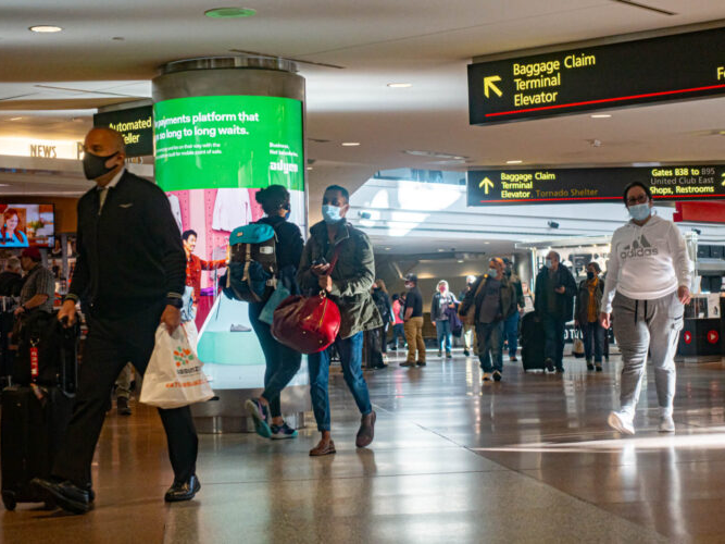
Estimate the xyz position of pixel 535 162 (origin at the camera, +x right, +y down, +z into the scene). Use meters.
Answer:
(2.92, -1.84, 18.94)

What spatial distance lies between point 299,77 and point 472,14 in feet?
6.70

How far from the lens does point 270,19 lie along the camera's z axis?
8661 mm

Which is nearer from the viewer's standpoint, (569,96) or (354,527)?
(354,527)

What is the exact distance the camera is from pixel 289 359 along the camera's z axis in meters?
8.23

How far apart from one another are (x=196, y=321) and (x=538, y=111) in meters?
3.52

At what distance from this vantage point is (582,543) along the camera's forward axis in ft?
14.2

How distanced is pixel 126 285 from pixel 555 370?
40.3ft

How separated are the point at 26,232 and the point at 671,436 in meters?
15.5

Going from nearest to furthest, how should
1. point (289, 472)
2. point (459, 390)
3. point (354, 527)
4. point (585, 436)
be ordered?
point (354, 527), point (289, 472), point (585, 436), point (459, 390)

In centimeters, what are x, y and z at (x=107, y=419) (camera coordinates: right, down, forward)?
(-252, 145, 1108)

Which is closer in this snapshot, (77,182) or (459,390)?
(459,390)

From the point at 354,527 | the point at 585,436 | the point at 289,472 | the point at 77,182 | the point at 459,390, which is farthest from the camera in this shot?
the point at 77,182

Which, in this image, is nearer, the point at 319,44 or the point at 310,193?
the point at 319,44

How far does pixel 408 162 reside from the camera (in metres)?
18.6

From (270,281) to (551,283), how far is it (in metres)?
9.25

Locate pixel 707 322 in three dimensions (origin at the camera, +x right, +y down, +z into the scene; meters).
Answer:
(6.33, 0.93, 20.57)

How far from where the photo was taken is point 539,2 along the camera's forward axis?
8.37 metres

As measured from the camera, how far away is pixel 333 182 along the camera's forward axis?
2022 cm

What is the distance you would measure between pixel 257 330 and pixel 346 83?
156 inches

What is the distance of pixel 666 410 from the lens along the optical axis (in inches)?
321

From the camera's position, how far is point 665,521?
4738 millimetres

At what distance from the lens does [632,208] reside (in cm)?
844
